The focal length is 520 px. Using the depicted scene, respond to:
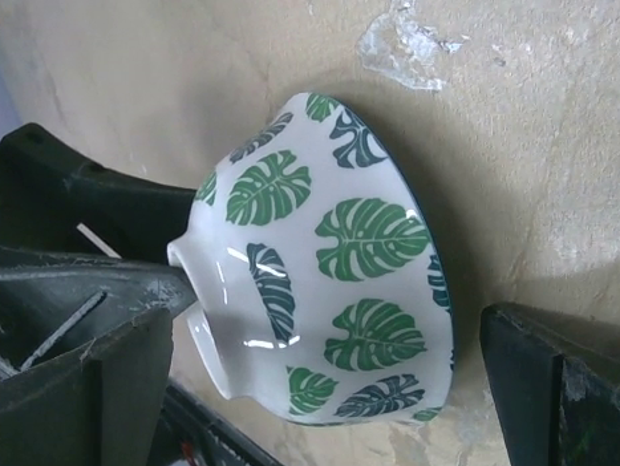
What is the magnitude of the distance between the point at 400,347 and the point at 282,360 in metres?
0.03

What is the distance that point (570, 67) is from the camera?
0.354 feet

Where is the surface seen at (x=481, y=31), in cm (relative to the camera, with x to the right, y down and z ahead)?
(4.0, -4.7, 12.2)

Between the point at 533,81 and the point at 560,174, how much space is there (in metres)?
0.02

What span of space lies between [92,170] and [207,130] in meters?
0.06

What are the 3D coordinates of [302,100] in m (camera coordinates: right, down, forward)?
(-0.002, -0.042, 0.167)

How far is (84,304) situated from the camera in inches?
7.48

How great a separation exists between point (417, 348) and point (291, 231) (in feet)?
0.15

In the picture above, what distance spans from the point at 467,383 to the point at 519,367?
0.06m

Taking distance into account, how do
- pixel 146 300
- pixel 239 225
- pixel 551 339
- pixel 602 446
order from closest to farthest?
1. pixel 602 446
2. pixel 551 339
3. pixel 239 225
4. pixel 146 300

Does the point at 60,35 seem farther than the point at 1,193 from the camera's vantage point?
Yes

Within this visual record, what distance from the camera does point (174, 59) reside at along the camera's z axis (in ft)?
0.87

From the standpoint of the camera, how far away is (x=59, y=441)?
0.09 m

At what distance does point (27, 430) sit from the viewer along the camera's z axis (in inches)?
3.09

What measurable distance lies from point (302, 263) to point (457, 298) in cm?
5.7

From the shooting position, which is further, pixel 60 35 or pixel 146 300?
pixel 60 35

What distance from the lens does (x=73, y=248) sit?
0.823 feet

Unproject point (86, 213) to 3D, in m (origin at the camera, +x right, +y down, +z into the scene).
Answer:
(-0.105, -0.009, 0.248)

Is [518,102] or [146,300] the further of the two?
[146,300]

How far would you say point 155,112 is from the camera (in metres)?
0.31

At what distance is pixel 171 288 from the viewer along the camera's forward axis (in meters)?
0.18

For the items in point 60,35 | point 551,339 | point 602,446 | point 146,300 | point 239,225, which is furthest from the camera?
point 60,35

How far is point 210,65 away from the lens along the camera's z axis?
0.776 ft
